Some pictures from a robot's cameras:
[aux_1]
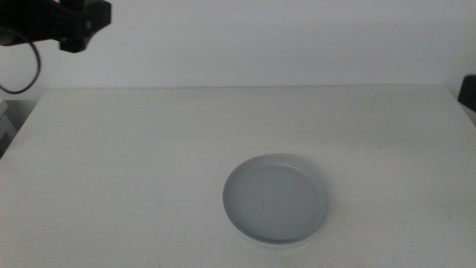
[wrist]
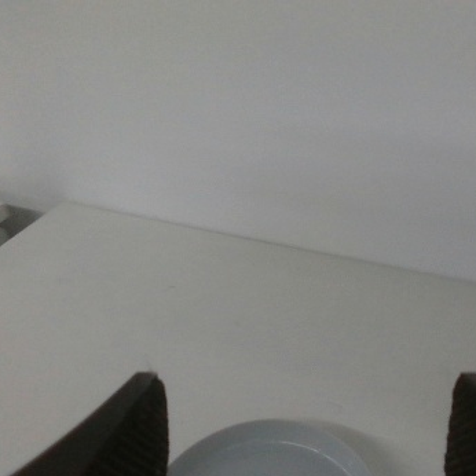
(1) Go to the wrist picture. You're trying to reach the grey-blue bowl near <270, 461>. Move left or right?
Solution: left
